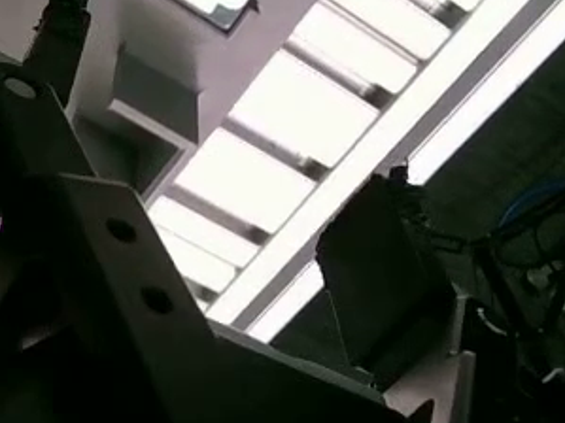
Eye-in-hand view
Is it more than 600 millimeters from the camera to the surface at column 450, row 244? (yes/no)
yes
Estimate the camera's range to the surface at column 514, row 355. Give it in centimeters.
11.6 centimeters
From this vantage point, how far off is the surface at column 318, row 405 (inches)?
3.4 inches
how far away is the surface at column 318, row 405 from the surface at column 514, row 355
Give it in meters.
0.042 meters
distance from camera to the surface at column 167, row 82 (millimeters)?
268 millimeters
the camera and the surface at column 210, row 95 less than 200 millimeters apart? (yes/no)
no
